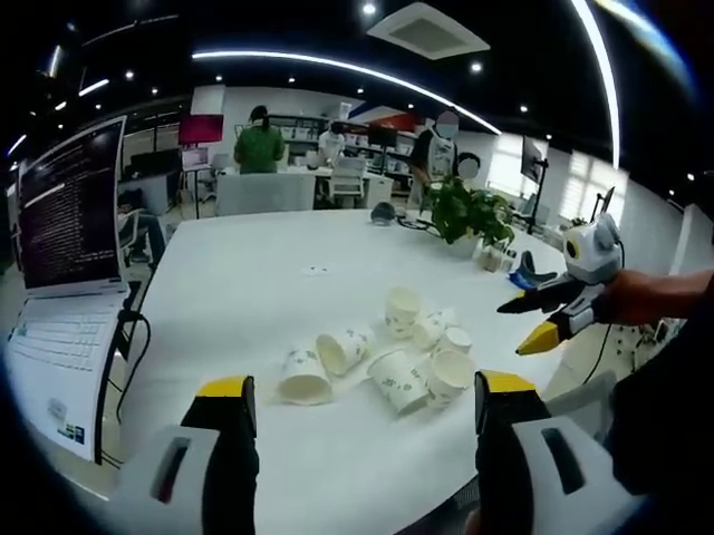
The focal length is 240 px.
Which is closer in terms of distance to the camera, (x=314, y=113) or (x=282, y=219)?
(x=282, y=219)

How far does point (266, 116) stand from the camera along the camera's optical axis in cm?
177.8

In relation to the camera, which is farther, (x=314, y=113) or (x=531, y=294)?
(x=314, y=113)

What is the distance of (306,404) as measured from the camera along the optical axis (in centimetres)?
29.8

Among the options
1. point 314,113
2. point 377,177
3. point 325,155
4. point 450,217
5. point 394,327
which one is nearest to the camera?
point 394,327

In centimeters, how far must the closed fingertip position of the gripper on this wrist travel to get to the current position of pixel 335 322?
36.3

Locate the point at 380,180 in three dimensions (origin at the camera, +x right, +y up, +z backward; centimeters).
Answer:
(26.0, 128.4, -329.9)

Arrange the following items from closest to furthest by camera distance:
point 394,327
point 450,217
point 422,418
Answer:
point 422,418 → point 394,327 → point 450,217

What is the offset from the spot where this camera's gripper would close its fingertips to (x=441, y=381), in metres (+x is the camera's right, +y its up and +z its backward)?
(0.108, -0.104, -0.155)

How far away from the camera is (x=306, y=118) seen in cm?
424.5

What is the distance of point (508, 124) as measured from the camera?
4.21m

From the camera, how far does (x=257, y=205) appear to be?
3.410 feet

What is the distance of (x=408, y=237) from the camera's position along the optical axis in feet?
3.32

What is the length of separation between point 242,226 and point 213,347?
0.65 m

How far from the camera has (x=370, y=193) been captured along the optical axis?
3.29 m

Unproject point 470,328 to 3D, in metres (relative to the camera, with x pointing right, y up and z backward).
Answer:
(0.257, -0.147, -0.512)

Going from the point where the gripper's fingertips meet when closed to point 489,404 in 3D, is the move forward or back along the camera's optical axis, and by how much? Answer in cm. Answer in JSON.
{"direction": "back", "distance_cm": 5.2}

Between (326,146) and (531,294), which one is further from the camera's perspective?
(326,146)

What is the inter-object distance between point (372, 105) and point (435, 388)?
6.24 meters

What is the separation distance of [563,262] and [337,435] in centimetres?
174.2

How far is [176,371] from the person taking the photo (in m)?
0.28

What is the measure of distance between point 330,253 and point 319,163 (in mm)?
3231

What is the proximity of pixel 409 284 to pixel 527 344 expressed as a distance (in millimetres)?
472

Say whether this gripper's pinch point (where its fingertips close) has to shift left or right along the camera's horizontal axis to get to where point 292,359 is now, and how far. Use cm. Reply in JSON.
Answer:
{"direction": "left", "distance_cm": 9.8}

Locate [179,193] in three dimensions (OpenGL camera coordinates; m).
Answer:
(-3.561, 1.429, -3.352)

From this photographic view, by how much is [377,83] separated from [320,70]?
1.32 meters

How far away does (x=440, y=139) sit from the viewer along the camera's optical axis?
1.56 meters
